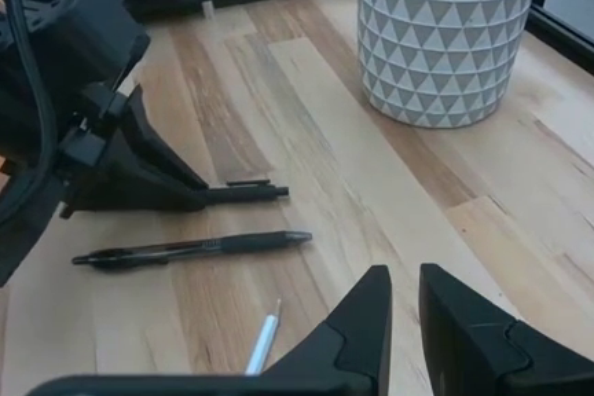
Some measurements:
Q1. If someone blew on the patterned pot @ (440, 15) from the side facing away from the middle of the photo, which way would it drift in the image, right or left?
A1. left

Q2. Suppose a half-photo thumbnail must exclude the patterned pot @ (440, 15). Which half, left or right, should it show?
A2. left

